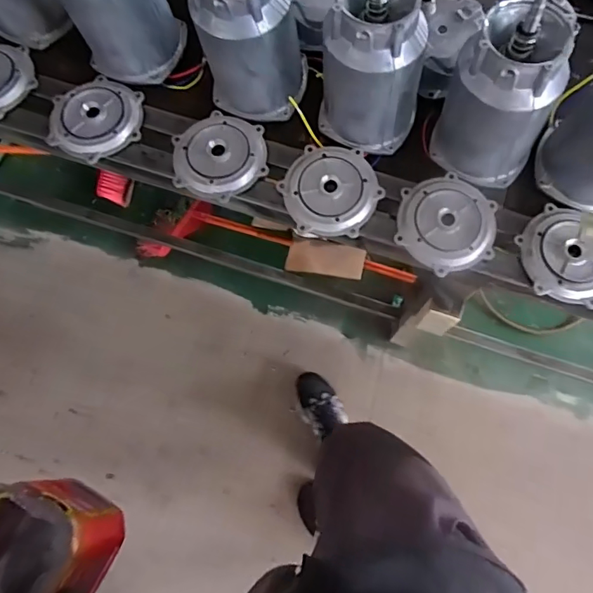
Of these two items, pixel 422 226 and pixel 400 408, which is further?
pixel 400 408

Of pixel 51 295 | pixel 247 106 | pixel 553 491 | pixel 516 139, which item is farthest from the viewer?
pixel 51 295

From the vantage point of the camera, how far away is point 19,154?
1619 mm

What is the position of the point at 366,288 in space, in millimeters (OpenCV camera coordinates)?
(204, -25, 1369)

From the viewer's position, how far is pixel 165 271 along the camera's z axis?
1.518 meters

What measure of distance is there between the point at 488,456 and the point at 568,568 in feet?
1.064

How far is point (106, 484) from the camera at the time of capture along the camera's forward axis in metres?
1.437

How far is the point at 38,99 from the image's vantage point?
73.6 cm

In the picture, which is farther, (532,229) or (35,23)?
(35,23)

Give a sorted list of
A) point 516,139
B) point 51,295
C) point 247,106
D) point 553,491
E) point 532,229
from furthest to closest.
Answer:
point 51,295 → point 553,491 → point 247,106 → point 532,229 → point 516,139

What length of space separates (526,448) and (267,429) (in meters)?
0.720

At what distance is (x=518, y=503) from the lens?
1.352 metres

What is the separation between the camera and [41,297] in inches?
62.52

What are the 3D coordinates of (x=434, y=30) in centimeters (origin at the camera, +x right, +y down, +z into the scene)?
(19.2, -37.1, 62.1)

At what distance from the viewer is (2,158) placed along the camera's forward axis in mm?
1608

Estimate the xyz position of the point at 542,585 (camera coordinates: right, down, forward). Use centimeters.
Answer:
(64.5, 74.2, 131.1)

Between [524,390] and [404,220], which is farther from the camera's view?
[524,390]

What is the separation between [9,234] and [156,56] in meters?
1.122

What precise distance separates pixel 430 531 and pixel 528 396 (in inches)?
38.43

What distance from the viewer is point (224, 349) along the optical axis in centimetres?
148.9

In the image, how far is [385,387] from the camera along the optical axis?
1.388 meters

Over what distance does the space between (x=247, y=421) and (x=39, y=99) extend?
96.5cm

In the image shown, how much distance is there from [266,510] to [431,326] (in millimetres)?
739
